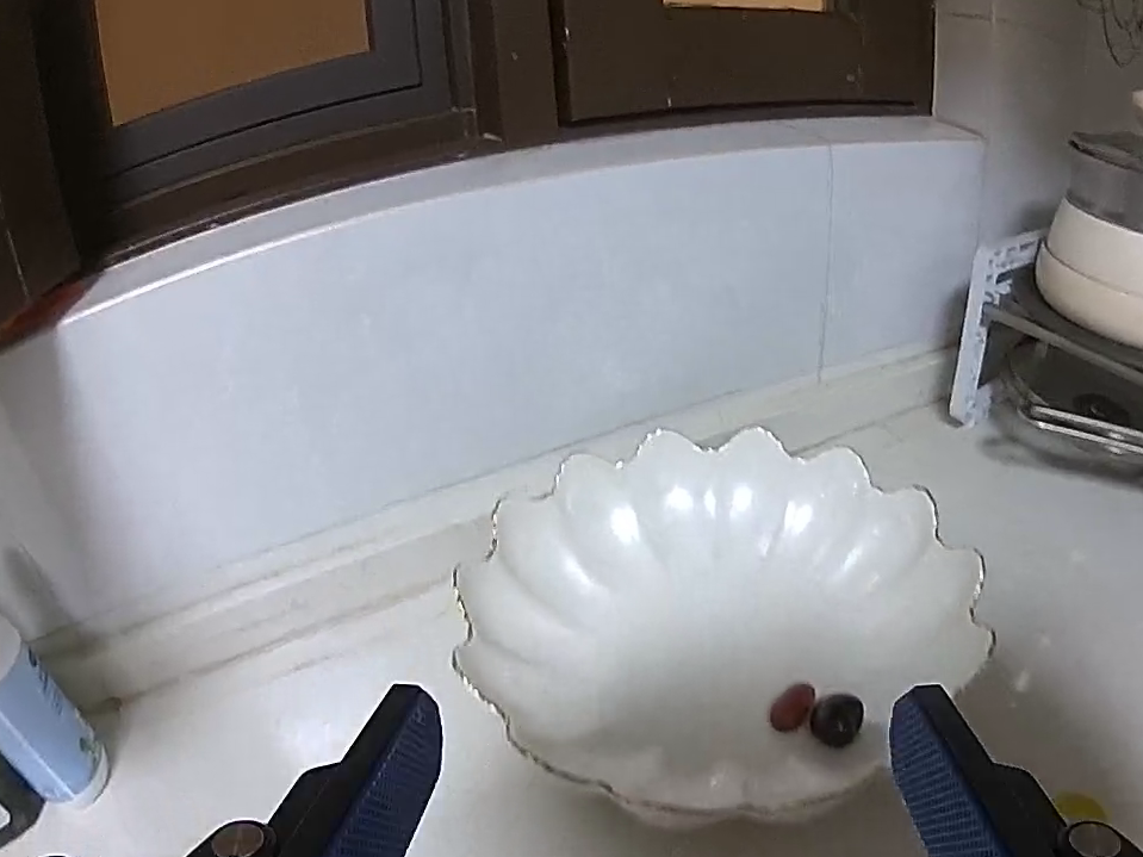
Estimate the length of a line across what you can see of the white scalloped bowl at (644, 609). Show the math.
True size ≈ 26.6 cm
Edges: (470, 634), (973, 620)
Size in pixels = √((973 − 470)² + (634 − 620)²) = 503 px
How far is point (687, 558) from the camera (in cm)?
47.9
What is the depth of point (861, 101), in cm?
54.2
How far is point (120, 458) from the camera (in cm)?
33.8
